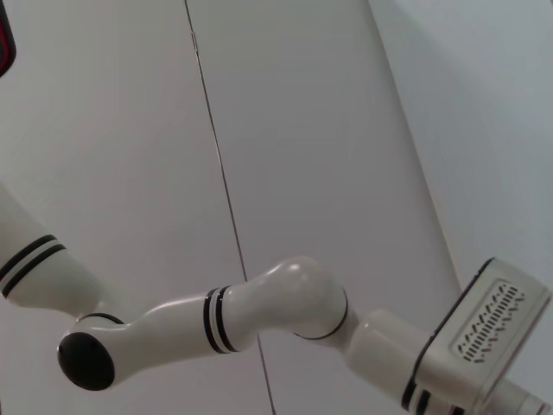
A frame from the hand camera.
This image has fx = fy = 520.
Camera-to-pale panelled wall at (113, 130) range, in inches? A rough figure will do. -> 36
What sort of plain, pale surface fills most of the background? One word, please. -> Wall
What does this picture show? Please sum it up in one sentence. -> A white jointed robot arm with black bands stretches across the lower part of the view in front of a plain, pale surface with a thin dark seam.
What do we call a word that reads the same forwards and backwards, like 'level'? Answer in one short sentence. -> It is called a palindrome.
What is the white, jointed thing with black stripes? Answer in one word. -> Robot
